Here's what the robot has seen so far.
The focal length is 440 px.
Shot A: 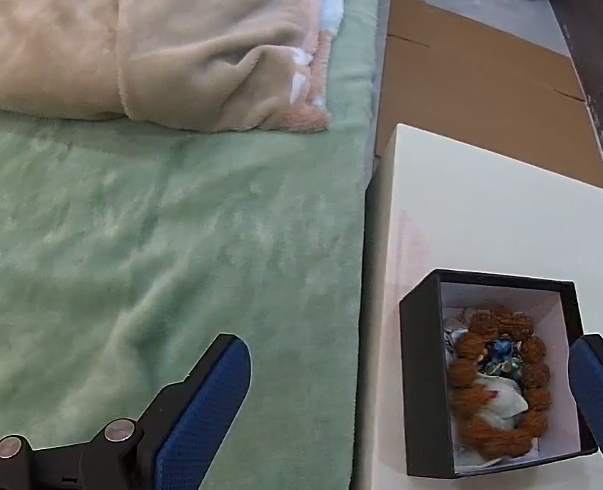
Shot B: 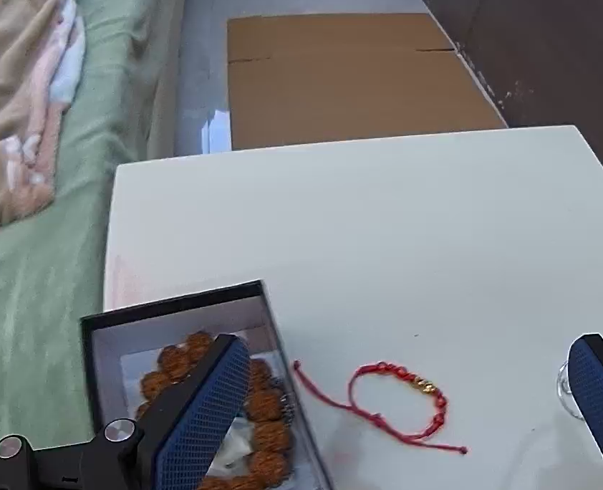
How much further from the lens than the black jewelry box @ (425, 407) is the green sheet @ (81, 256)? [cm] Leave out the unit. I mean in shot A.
4.3

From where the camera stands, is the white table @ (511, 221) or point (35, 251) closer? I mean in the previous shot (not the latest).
point (35, 251)

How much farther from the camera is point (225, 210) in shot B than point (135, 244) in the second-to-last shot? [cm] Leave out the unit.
4.3

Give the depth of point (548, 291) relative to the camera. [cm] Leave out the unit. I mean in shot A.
25.1

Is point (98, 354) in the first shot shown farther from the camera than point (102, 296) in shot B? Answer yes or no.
no

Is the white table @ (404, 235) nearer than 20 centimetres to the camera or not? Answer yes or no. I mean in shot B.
no

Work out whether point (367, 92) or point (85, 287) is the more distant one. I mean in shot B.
point (367, 92)

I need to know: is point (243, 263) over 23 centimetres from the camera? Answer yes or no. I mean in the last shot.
yes

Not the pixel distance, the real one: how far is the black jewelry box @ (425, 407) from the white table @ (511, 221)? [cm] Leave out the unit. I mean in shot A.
18.8

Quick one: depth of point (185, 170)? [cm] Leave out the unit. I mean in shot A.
31.1

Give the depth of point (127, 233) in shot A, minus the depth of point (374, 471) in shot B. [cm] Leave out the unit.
5.4

